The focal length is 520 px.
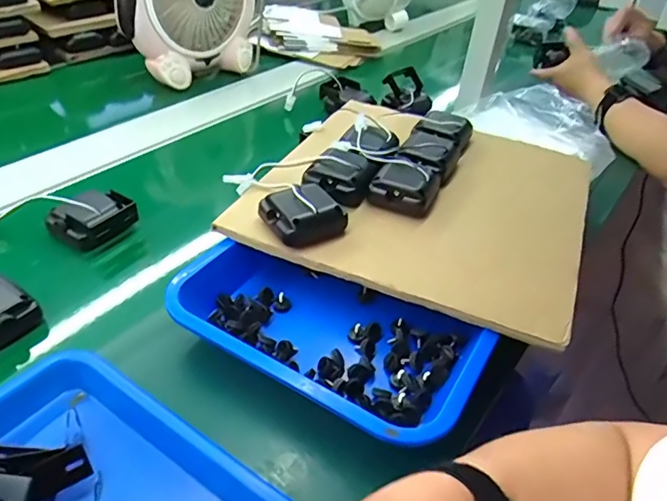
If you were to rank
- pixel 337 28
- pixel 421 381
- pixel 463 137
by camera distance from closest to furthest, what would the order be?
pixel 421 381, pixel 463 137, pixel 337 28

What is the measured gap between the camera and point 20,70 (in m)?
0.867

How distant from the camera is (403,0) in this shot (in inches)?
47.50

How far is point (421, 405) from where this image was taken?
0.417 meters

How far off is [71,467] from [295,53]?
881 millimetres

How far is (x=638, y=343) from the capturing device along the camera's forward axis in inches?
40.74

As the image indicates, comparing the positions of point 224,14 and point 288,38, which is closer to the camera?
point 224,14

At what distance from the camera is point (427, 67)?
2.142 meters

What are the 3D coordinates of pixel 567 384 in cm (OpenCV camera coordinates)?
(51.7, 29.5, 115.4)

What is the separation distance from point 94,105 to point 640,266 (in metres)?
1.073

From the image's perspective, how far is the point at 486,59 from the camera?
853mm

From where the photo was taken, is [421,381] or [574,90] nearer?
[421,381]

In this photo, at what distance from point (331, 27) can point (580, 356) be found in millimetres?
877

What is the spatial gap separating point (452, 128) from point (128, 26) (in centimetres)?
53.0

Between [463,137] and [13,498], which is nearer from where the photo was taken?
[13,498]

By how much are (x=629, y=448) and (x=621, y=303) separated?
2.420ft

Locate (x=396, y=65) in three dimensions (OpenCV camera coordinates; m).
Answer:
(0.153, -0.448, 1.270)

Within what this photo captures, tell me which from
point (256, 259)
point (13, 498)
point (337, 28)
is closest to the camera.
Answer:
point (13, 498)

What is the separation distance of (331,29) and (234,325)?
0.863 m

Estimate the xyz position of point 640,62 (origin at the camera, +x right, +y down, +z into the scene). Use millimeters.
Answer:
(527, -322, 899)

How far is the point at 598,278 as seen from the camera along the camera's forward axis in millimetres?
921

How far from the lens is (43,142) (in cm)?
100.1

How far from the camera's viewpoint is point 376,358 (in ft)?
1.535
